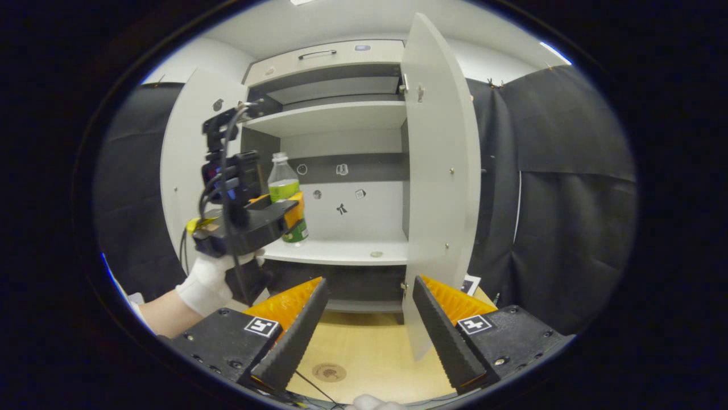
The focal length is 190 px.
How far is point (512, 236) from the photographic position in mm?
853

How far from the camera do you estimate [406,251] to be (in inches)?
19.33

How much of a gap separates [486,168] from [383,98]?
70.4 centimetres

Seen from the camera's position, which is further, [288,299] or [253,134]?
[253,134]

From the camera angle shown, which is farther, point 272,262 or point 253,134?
point 272,262

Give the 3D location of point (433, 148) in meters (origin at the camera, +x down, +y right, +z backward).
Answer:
(-0.102, 0.101, -0.240)

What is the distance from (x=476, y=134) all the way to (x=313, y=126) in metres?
0.553

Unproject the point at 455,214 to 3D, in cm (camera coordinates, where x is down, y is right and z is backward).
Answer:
(0.7, 10.0, -18.3)

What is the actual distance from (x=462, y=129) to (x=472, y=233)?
0.392ft

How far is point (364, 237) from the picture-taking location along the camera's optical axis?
2.101 feet

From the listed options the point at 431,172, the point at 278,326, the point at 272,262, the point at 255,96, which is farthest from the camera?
the point at 272,262

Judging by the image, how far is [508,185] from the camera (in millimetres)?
817

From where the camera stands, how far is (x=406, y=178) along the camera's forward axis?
1.916ft

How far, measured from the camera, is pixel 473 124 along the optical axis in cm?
13.7

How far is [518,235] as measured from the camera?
0.799 m

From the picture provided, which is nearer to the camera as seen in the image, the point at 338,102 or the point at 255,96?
the point at 255,96

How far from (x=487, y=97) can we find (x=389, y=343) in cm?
149.8

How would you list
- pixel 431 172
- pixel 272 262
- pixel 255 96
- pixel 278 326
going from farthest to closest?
pixel 272 262 > pixel 255 96 > pixel 431 172 > pixel 278 326

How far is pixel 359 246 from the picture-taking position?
0.547 meters

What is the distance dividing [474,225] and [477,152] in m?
0.082

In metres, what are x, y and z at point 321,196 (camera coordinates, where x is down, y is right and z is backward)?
(-0.061, -0.174, -0.720)

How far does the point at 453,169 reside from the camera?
182 mm

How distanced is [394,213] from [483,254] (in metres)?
0.747
